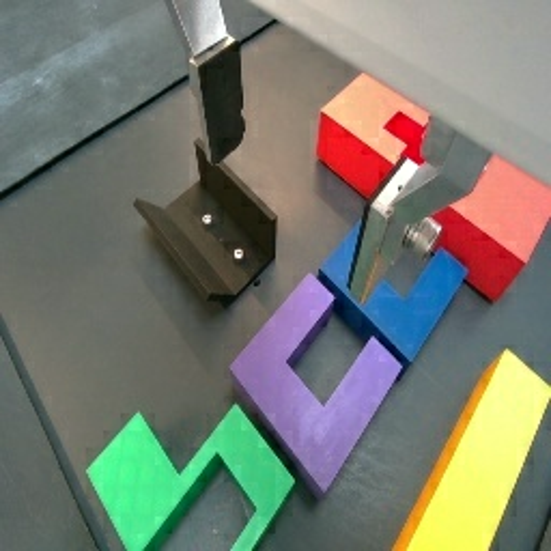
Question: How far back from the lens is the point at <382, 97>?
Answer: About 39.1 cm

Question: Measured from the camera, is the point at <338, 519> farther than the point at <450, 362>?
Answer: Nope

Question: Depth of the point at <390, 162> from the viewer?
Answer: About 34.2 cm

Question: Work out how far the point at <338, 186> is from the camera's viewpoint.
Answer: About 40.1 cm

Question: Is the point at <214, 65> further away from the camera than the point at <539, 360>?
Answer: Nope

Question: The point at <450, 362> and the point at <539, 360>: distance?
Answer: About 8.2 cm

